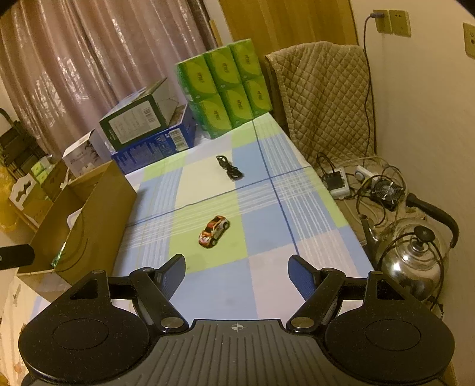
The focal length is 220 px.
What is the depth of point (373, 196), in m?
0.701
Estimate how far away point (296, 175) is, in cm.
44.5
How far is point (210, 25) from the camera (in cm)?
112.3
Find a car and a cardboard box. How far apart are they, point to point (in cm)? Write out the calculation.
Car: at (208, 237), depth ≈ 37.6 cm
Cardboard box: at (145, 113), depth ≈ 58.2 cm
Gap in the image plane ≈ 39.6 cm
Depth gap = 58.2 − 37.6 = 20.6 cm
Distance = √(gap in the image plane² + depth gap²) = √(39.6² + 20.6²) = 44.6 cm
